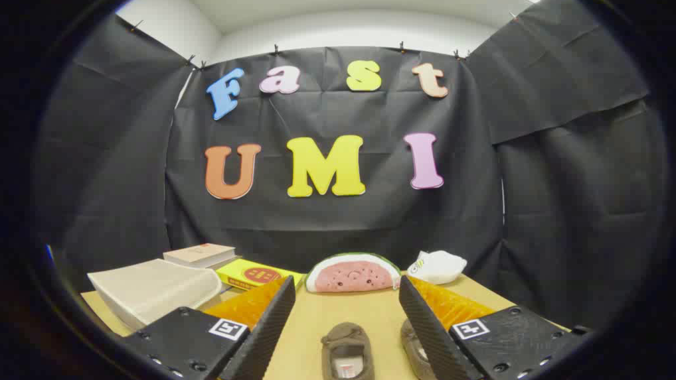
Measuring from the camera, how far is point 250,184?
98.1 centimetres

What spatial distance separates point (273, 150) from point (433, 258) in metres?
0.876

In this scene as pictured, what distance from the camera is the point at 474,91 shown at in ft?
3.031

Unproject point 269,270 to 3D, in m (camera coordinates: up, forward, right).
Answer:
(-0.321, 0.670, -0.243)

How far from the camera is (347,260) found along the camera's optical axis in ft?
2.057

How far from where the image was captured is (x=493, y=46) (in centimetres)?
64.0

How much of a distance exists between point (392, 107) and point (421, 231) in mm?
713

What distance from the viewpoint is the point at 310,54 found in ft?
3.360

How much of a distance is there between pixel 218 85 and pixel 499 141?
1.693m

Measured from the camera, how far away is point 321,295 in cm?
59.6

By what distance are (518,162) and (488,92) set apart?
19.18 inches

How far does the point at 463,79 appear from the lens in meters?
0.940

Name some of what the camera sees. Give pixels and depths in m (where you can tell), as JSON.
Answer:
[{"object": "white pouch", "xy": [436, 265], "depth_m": 0.576}, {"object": "storage box", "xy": [153, 288]}, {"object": "wooden table", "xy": [335, 312], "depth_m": 0.489}, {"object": "yellow box", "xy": [255, 273], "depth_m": 0.623}, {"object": "watermelon-slice plush", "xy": [353, 273], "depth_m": 0.607}]

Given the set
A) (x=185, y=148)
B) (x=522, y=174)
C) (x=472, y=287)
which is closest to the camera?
(x=472, y=287)

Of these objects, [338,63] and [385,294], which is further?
[338,63]

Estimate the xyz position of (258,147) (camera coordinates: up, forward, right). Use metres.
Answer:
(0.240, 1.005, -0.402)

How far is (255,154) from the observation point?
3.284 ft

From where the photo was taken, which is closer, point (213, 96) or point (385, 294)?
point (385, 294)
